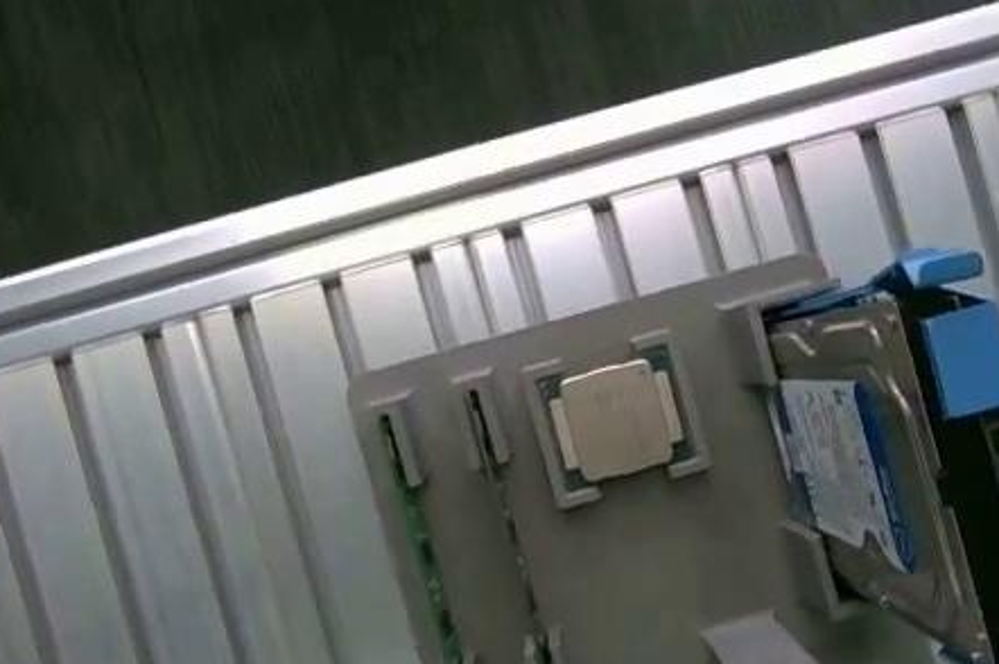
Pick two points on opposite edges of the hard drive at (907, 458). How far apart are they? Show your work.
Real span: about 10.7 cm
Opposite edges: (864, 288), (958, 660)
Span in pixels = sqrt((958 - 864)^2 + (660 - 288)^2) = 384 px
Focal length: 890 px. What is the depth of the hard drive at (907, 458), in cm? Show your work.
Depth = focal length * real span / span in pixels = 890 * 10.7 / 384 = 24.8 cm
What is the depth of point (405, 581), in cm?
37.2
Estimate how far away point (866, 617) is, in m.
0.375
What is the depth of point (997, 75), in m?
0.384
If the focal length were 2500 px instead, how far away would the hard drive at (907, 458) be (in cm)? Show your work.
Depth = focal length * real span / span in pixels = 2500 * 10.7 / 384 = 69.7 cm
